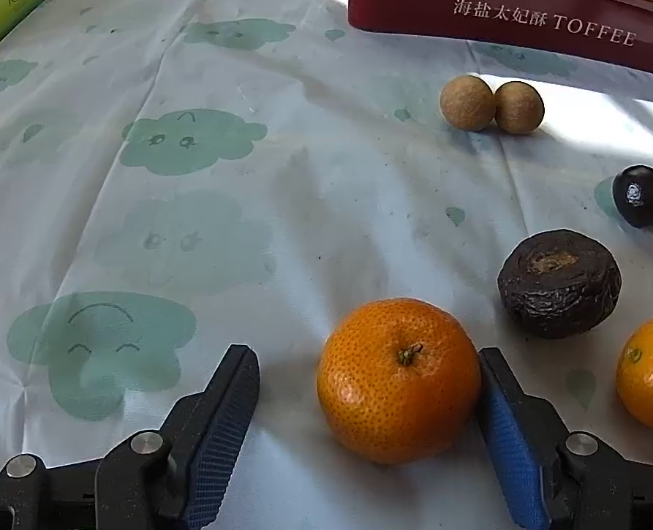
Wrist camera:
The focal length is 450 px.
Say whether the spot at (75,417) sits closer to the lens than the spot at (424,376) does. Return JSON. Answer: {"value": false}
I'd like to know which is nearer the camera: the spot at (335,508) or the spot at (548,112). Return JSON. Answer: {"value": "spot at (335,508)"}
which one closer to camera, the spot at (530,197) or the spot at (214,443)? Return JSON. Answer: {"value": "spot at (214,443)"}
